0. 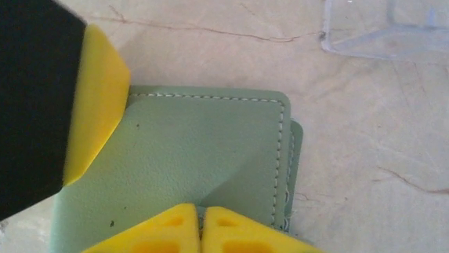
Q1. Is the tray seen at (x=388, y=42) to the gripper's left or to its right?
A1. Right.

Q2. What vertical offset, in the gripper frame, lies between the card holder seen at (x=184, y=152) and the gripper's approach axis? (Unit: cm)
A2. Up 1.8 cm.

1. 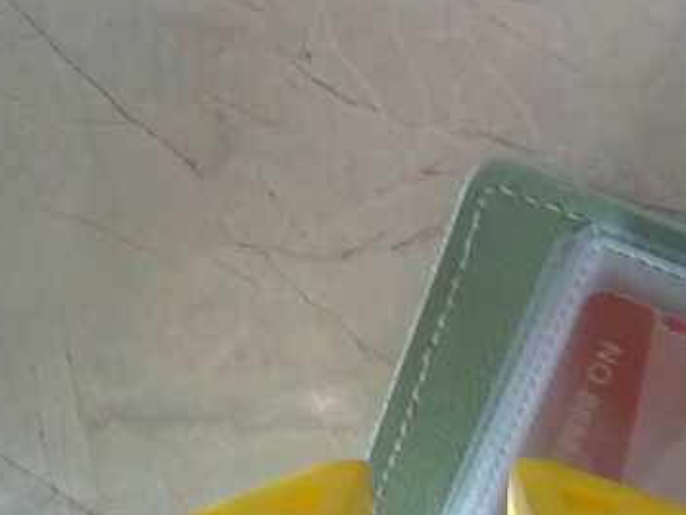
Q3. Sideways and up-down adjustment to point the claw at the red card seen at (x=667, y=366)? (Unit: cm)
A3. Right 3.2 cm, up 0.8 cm.

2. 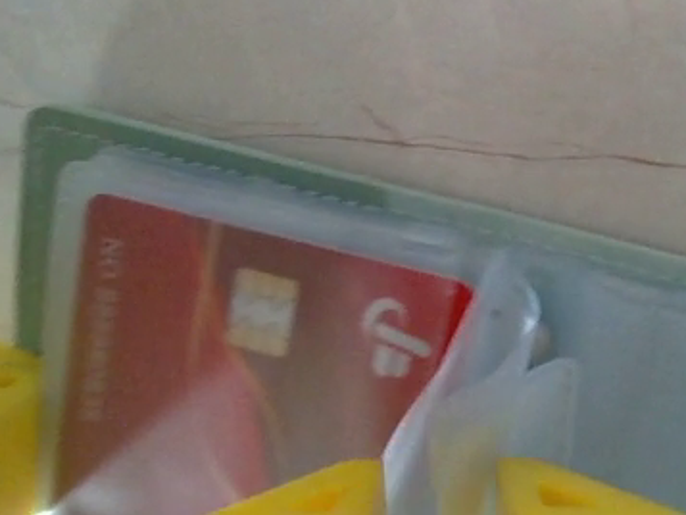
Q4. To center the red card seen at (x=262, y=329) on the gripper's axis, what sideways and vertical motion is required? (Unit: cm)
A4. Left 2.3 cm, up 1.4 cm.

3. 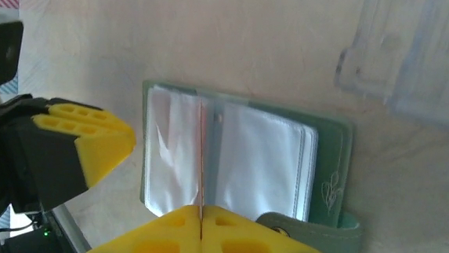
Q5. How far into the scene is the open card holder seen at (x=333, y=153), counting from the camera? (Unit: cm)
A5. 14.3 cm.

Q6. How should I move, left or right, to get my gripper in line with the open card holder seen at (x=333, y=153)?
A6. Right.

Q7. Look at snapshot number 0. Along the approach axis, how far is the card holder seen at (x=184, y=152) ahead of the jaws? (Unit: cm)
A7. 1.1 cm.

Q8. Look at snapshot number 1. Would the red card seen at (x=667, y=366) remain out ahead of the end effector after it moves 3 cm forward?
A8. No.

